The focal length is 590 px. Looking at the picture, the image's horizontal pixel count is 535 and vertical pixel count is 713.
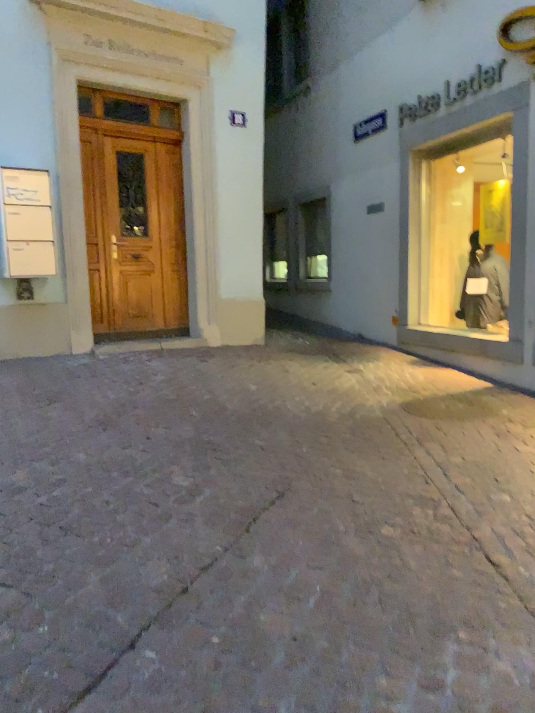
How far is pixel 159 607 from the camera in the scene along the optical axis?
1976mm

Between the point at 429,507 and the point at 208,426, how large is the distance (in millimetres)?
1513

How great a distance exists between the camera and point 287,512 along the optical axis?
2.72 metres

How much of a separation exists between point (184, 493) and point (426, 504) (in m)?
1.18

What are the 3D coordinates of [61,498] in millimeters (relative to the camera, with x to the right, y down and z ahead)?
(-935, 683, 2695)

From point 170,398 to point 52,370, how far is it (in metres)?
1.21

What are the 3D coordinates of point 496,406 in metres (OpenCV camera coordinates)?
(1.74, 0.44, 4.47)

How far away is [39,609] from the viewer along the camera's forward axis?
75.9 inches

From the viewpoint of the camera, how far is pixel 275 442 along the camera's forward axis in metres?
3.60

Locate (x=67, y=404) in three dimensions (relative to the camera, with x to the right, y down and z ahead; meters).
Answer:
(-1.35, 0.37, 4.00)

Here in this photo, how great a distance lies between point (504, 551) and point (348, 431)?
4.94 ft

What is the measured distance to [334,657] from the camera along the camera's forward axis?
1.80 meters

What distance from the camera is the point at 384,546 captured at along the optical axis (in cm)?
247

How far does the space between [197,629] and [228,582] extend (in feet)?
0.93

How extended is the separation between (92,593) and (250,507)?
2.94 ft

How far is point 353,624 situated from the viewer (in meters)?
1.96

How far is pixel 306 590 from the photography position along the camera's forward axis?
6.98 feet

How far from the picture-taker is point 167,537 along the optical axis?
7.97 feet
